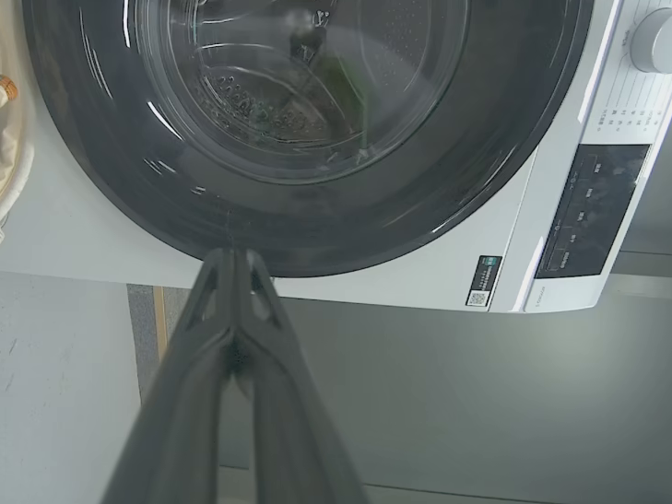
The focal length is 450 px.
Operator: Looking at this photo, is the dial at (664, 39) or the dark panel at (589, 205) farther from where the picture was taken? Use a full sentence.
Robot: Between the dial at (664, 39) and the dark panel at (589, 205), the object deeper in the scene is the dark panel.
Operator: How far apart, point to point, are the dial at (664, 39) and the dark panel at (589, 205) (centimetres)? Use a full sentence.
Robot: The distance of the dial at (664, 39) from the dark panel at (589, 205) is about 17.0 centimetres.
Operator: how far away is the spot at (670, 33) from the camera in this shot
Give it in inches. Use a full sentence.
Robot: The spot at (670, 33) is at a depth of 17.1 inches.
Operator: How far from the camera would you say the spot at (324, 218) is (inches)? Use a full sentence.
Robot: The spot at (324, 218) appears at a camera distance of 18.9 inches.
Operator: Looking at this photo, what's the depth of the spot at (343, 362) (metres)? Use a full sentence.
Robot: The estimated depth of the spot at (343, 362) from the camera is 2.037 metres.
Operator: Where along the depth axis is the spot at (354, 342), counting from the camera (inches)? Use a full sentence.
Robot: The spot at (354, 342) lies at roughly 78.5 inches from the camera.
